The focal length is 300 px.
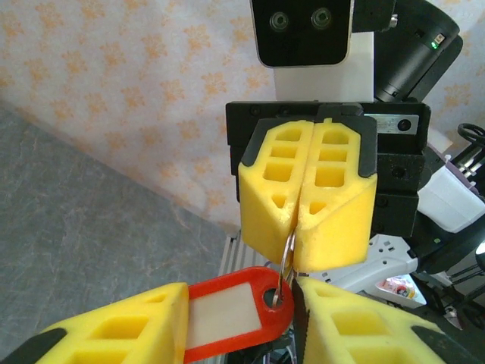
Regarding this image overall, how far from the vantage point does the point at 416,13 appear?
180 mm

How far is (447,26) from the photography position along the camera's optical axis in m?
0.179

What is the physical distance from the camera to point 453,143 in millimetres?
628

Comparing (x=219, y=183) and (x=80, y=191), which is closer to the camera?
(x=80, y=191)

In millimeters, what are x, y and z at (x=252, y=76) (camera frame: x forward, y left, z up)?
(620, -29, 222)

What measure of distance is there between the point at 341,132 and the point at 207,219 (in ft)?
2.319

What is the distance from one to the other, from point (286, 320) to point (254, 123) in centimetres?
10.1

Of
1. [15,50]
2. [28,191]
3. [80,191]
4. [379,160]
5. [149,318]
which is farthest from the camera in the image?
[15,50]

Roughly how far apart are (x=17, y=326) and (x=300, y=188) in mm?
448

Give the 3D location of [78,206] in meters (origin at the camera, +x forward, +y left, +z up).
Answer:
(0.563, 0.305, -0.045)

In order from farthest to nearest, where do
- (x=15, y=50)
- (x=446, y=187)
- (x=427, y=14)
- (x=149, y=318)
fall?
(x=15, y=50), (x=446, y=187), (x=427, y=14), (x=149, y=318)

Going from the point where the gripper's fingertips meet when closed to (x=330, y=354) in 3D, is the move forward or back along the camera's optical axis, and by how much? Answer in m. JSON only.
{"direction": "back", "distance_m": 0.038}

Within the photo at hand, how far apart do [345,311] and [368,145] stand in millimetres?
67

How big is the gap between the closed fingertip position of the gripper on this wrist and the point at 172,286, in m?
0.023

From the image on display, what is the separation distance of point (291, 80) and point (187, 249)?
1.760 feet

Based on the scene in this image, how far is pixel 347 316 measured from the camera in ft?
0.228

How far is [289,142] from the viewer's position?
12.3cm

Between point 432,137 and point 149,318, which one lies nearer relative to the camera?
point 149,318

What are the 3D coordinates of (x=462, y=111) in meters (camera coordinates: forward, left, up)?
(0.597, -0.453, 0.145)

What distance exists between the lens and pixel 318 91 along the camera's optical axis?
155 millimetres

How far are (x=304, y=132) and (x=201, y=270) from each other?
536 millimetres

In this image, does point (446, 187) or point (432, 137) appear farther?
point (432, 137)

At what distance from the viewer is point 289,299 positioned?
9.1 centimetres

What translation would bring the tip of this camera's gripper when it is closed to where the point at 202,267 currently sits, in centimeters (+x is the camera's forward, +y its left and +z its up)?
(52.3, 7.6, -14.2)

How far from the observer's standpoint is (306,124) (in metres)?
0.133

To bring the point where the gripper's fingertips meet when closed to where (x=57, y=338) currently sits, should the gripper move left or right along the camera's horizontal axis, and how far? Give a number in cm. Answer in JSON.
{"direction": "left", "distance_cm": 3.8}

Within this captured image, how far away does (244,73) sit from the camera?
2.034ft
